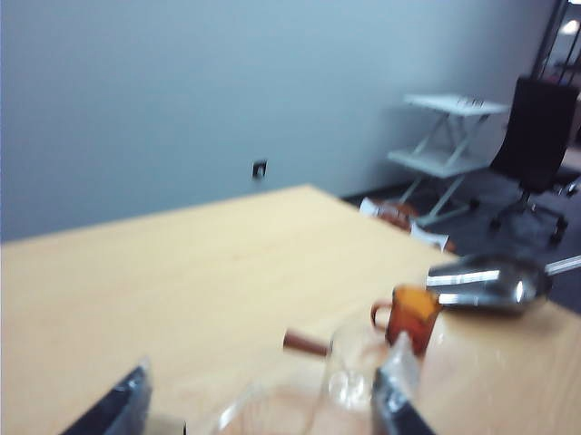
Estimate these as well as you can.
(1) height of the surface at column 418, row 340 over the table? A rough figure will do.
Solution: 25 mm
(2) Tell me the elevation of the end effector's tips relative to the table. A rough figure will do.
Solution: 256 mm
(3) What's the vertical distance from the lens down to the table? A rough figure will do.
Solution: 332 mm
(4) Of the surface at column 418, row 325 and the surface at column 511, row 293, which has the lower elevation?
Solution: the surface at column 511, row 293
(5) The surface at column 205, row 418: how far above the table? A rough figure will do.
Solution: 0 mm
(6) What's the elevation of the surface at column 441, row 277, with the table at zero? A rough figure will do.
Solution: 18 mm
